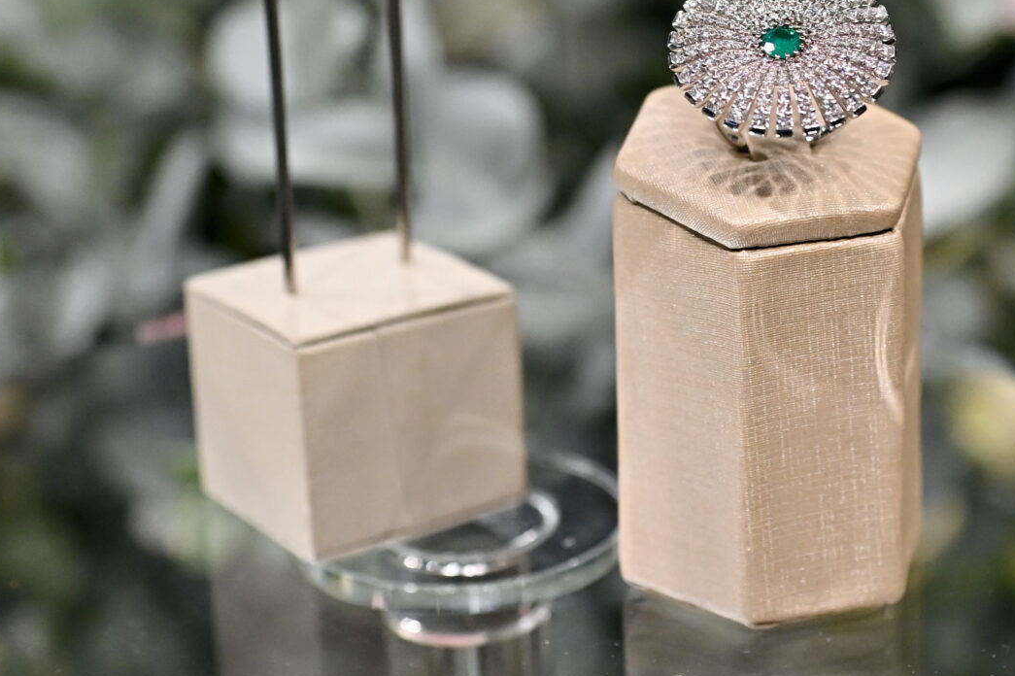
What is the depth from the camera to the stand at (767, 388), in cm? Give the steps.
Edges: (771, 146), (771, 624)
True size across the view ~ 8.5 cm
Apparent size = 624 - 146 = 478 px
Focal length ~ 2410 px
Distance from the camera = focal length * true size / apparent size = 2410 * 8.5 / 478 = 42.9 cm
